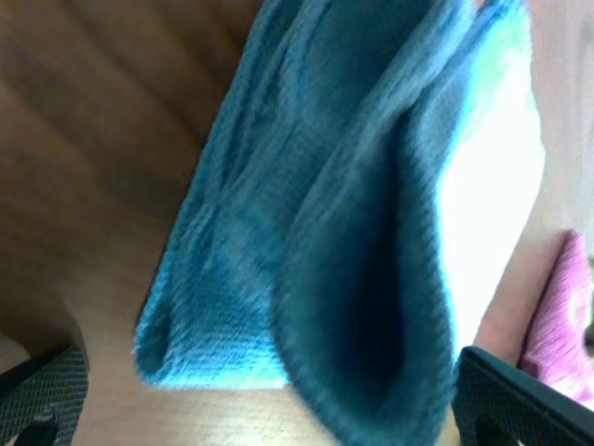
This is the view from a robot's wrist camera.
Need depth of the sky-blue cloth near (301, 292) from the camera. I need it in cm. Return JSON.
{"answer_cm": 8}
